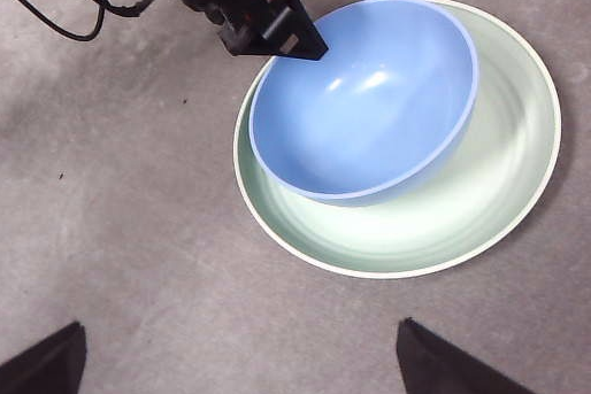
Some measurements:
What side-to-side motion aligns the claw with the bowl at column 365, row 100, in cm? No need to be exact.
9 centimetres to the right
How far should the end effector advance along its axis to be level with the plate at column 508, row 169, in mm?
200 millimetres
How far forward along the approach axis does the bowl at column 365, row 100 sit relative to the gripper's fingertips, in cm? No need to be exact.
26 centimetres
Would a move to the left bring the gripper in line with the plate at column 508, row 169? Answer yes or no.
No
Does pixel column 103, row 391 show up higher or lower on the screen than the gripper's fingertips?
Lower
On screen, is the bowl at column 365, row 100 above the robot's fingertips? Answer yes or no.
Yes
